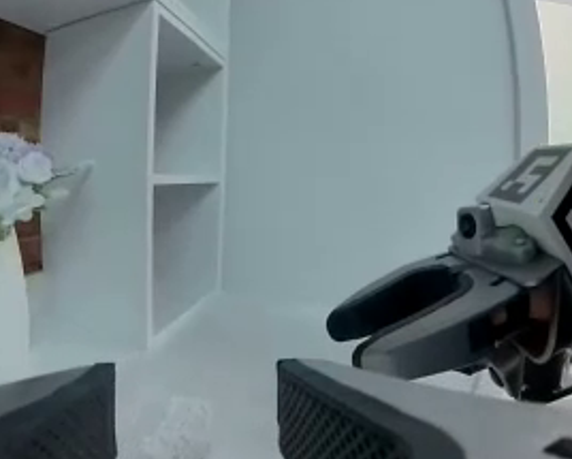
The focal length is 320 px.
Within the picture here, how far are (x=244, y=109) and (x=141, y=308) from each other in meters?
0.479

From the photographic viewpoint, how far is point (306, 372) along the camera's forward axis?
88 millimetres

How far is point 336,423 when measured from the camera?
0.072m

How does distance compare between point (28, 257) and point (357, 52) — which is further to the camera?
point (357, 52)

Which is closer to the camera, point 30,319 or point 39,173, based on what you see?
point 39,173

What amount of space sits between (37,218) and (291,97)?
23.06 inches

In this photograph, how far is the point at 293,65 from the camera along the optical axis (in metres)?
0.670

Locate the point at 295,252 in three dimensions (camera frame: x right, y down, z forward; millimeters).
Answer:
(22, 52, 730)

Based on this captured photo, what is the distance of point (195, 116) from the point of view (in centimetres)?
64.3

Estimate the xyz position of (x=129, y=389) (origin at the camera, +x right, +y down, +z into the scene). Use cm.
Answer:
(-18.3, 20.2, 34.4)

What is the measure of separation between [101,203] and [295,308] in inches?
17.43

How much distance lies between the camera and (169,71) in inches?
24.60

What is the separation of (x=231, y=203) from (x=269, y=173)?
0.109 m

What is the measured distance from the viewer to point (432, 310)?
187 mm

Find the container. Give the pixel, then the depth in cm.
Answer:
(171, 457), 18.7 cm

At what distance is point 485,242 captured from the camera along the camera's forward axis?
0.697 ft

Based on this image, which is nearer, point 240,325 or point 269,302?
point 240,325

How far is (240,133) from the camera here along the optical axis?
69.5cm
